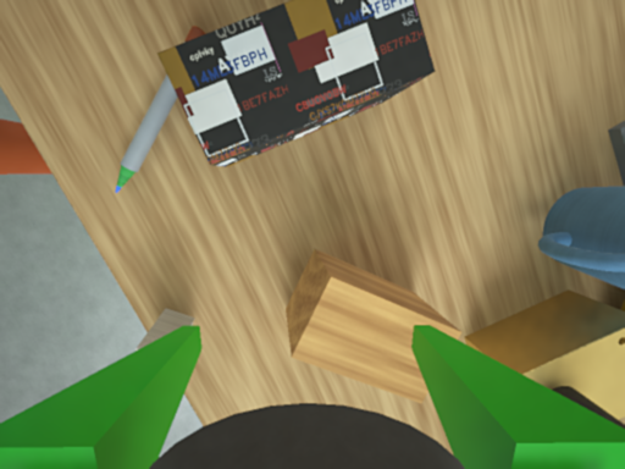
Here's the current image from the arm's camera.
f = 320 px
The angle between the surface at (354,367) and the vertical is 90°.
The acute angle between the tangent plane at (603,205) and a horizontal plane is 86°.
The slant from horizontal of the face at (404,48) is 0°.
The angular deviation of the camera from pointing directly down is 14°.
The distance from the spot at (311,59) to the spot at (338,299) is 114 millimeters.
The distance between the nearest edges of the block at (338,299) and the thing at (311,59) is 73 millimeters.
